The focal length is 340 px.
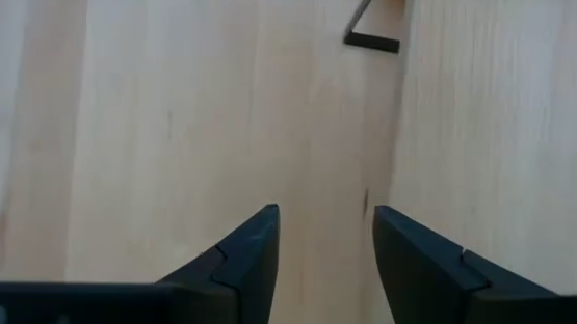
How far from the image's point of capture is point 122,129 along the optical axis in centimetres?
27.2

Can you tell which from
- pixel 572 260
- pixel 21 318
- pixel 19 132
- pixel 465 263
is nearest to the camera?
pixel 21 318

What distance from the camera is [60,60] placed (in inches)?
10.74

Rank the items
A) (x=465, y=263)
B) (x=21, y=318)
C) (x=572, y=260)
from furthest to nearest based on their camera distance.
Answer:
(x=572, y=260)
(x=465, y=263)
(x=21, y=318)

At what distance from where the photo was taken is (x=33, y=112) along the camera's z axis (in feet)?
0.879

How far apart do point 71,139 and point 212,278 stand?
26.5 centimetres

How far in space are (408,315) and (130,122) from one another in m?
0.261

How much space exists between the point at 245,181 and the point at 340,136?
0.287ft

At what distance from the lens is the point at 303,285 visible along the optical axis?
27.2cm

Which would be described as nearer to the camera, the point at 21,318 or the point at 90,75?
the point at 21,318

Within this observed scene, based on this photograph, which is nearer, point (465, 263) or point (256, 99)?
point (465, 263)

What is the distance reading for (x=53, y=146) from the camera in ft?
0.875

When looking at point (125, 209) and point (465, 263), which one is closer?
point (465, 263)

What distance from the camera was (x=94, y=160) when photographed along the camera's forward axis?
268 mm

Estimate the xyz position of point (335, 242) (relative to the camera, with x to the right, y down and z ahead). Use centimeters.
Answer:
(3.9, 6.6, 27.7)

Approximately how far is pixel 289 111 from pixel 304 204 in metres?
0.078

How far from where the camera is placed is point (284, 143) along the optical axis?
0.921ft

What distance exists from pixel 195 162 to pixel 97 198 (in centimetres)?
8.2

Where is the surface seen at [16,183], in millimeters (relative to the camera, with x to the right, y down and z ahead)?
(-214, 17, 262)

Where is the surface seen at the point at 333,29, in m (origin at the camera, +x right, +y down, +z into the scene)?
(0.039, -0.115, 0.292)

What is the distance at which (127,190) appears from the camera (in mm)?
268

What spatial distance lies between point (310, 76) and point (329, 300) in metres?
0.187

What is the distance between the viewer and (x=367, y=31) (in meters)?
0.294
